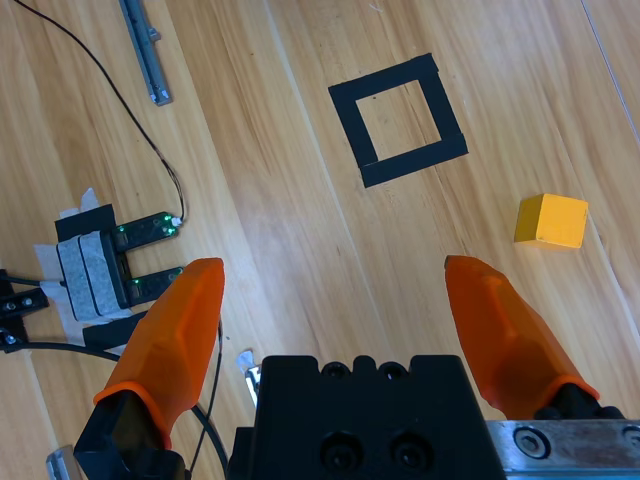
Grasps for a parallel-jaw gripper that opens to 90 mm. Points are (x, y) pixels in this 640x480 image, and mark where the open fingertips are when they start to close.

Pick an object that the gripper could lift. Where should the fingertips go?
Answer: [[533, 261], [544, 187]]

